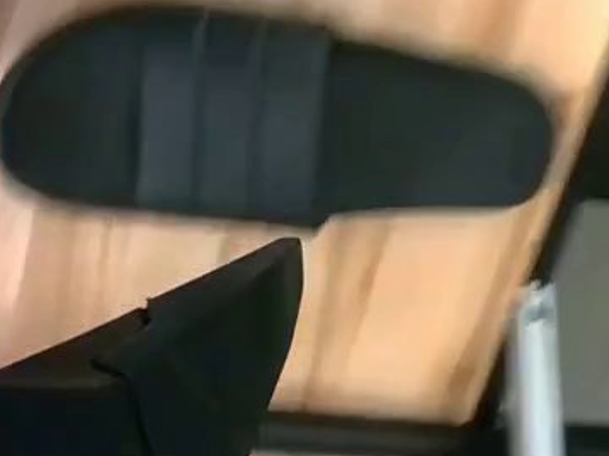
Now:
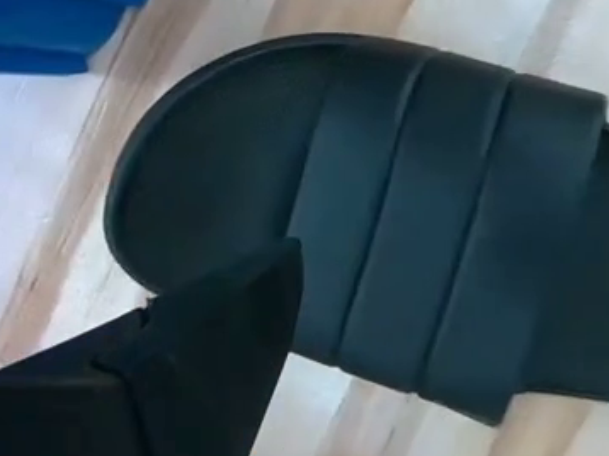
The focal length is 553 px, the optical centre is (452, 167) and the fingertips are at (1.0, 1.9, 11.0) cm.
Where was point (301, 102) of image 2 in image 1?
[126, 62]
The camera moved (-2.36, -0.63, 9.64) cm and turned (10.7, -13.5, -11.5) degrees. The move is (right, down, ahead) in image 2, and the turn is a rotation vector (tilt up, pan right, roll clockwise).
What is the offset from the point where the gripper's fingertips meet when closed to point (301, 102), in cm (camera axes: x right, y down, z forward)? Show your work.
In image 1: (126, 62)
Lens distortion: too large to triangulate
Depth ≈ 16.5 cm
Right of the camera = (x - centre x) * depth / focal length = (301 - 452) * 16.5 / 553 = -4.5 cm
Down from the camera = (y - centre y) * depth / focal length = (102 - 167) * 16.5 / 553 = -1.9 cm
From the fingertips = (right, down, depth) - fingertips = (-4.5, -1.9, 16.5) - (1.0, 1.9, 11.0) = (-5.5, -3.8, 5.5) cm
If I closed now, would that point be between the fingertips? no
